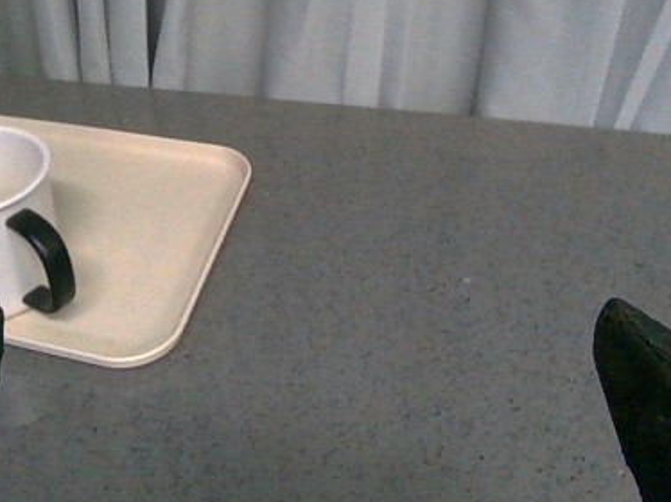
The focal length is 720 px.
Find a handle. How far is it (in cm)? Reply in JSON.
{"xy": [47, 300], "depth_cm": 42.1}
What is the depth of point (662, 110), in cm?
58.7
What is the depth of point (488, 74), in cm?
61.3
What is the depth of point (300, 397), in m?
0.38
